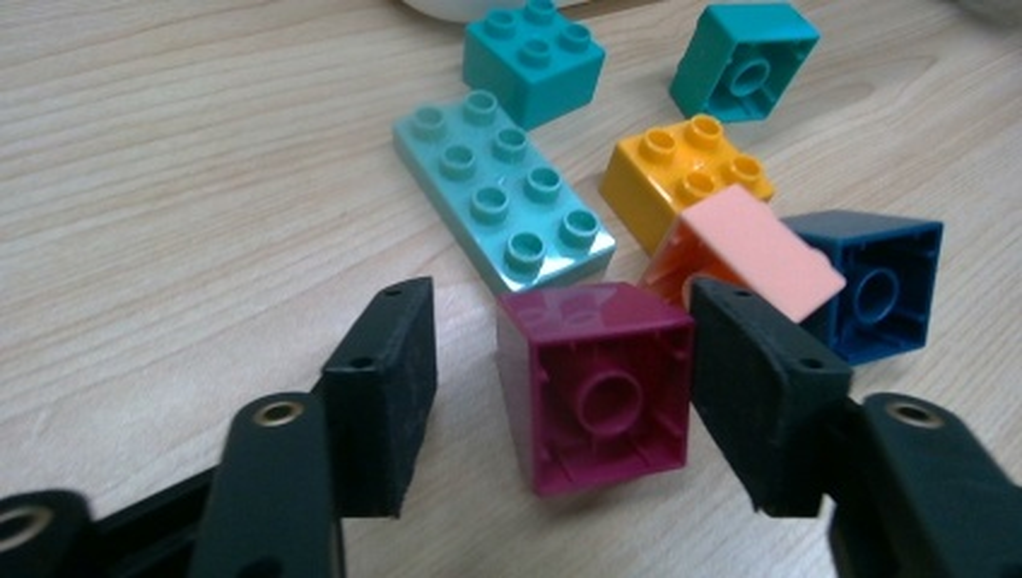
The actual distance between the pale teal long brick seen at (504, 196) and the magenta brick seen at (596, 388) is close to 6 centimetres.
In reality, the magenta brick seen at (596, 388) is 3 centimetres wide.
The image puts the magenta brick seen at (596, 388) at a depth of 9 centimetres.
